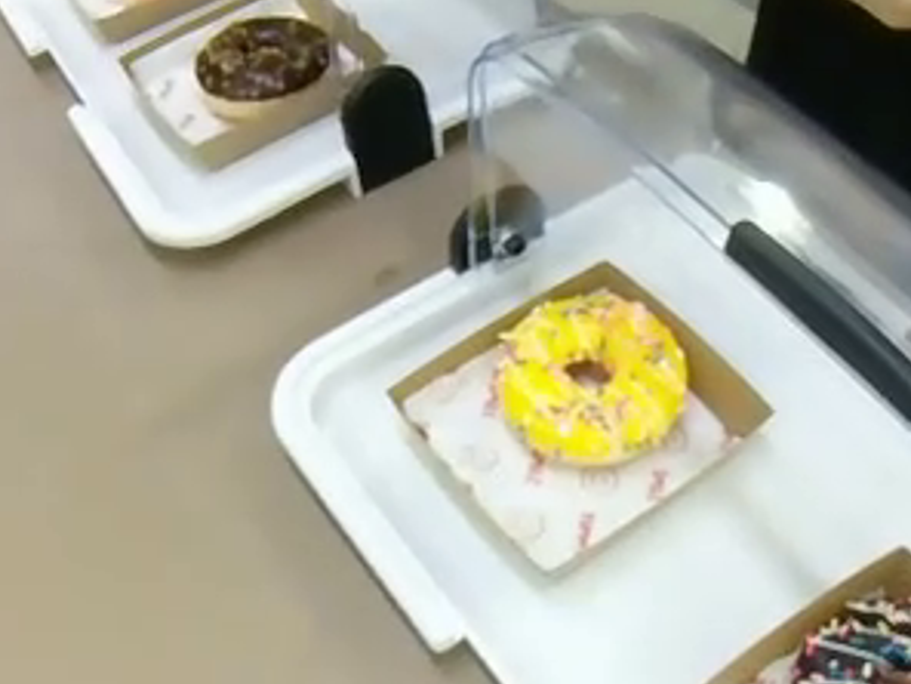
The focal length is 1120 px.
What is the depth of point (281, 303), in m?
0.61
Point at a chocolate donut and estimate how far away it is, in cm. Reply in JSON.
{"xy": [263, 60], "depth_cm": 68.5}
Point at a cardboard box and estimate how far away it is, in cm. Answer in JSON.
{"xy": [161, 63], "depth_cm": 70.3}
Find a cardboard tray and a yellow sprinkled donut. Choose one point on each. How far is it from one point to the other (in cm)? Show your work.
Cardboard tray: at (721, 386), depth ≈ 55.0 cm
Yellow sprinkled donut: at (592, 371), depth ≈ 55.1 cm
Offset in the image plane ≈ 6.5 cm
Depth offset = 55.1 - 55.0 = 0.1 cm
Straight-line distance = sqrt(offset in the image plane^2 + depth offset^2) = sqrt(6.5^2 + 0.1^2) = 6.5 cm
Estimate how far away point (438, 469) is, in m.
0.54
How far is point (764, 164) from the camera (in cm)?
43.2
